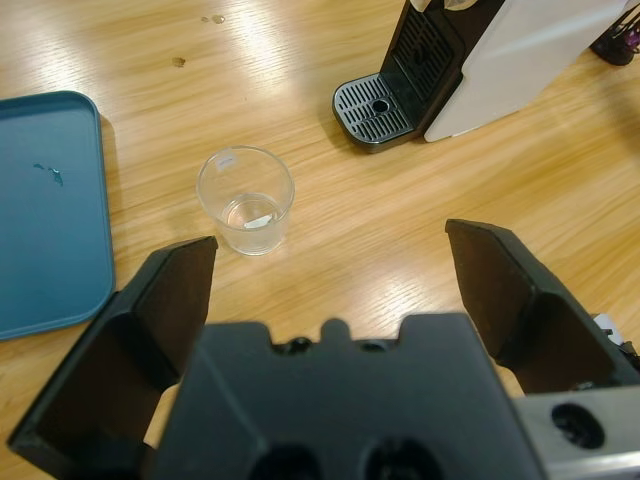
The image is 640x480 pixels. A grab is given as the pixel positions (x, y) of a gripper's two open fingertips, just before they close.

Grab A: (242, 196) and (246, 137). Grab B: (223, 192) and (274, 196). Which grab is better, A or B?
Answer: A

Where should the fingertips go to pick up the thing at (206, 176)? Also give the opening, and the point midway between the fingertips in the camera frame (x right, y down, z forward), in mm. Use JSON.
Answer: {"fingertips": [[190, 201], [301, 187]], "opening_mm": 90, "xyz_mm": [-65, -53, 244]}

